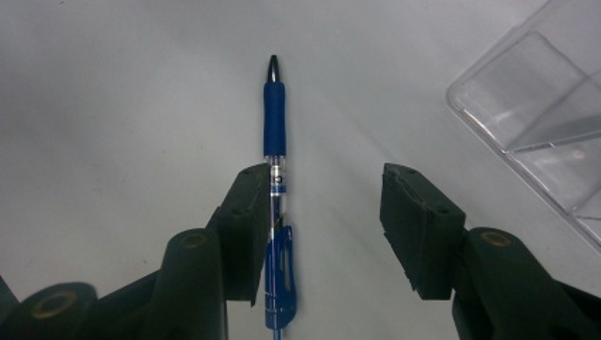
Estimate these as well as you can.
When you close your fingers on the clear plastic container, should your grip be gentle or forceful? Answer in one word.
Gentle
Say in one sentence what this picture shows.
A blue pen lies on a pale surface near the dark fingers of a gripper, with part of a clear plastic container at the upper right.
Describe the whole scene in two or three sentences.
Your two dark gripper fingers reach in from the bottom of the view, open over a plain whitish-grey surface. A pen with a blue grip and a blue clip lies with its tip pointing toward the top of the view, partly hidden by the left finger. At the right edge is part of a clear plastic container with dividers.
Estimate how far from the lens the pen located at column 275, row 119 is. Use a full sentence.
Seen from the camera, the pen located at column 275, row 119 lies at a depth of 158 mm.
